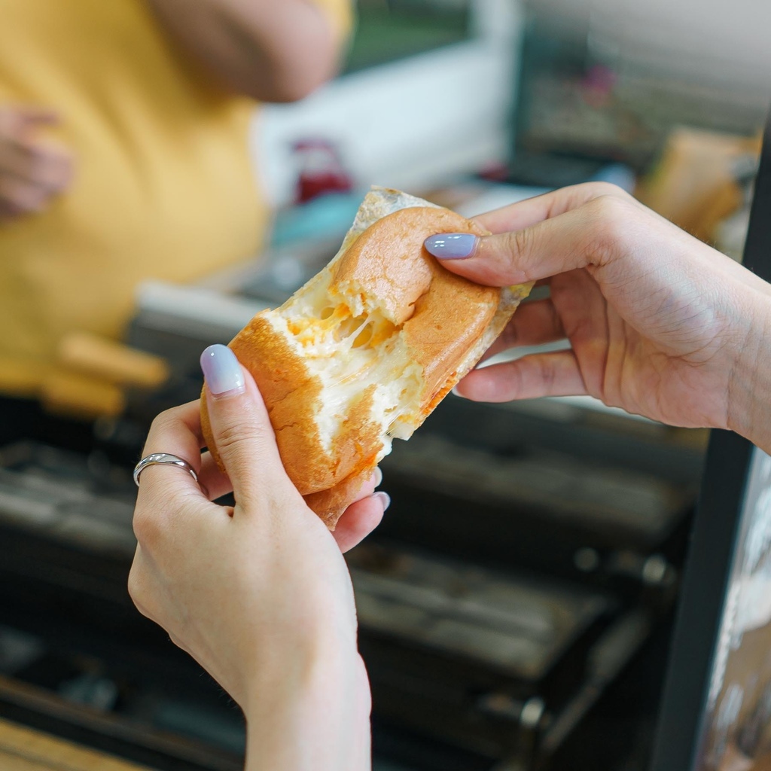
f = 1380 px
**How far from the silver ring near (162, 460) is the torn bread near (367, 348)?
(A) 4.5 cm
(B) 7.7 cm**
(B) 7.7 cm

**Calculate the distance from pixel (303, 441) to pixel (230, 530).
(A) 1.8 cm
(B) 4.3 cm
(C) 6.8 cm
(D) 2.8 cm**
(B) 4.3 cm

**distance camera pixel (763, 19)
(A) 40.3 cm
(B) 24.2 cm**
(A) 40.3 cm

